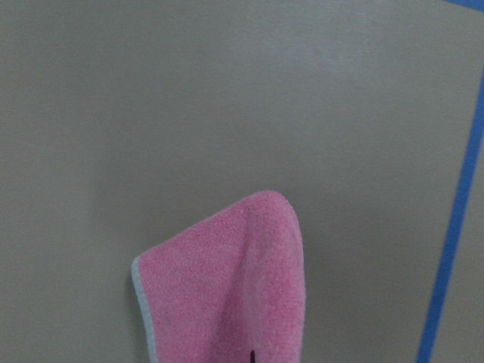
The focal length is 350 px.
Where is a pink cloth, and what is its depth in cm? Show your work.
Location: (221, 291)
Opposite edges: (133, 277), (303, 277)
Size in the image = 303 - 133 = 170 px
Real size ~ 10.6 cm
Depth = focal length * real size / size in the image = 350 * 10.6 / 170 = 21.8 cm
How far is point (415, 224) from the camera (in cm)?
24.3
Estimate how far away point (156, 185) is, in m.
0.234
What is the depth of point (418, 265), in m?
0.242
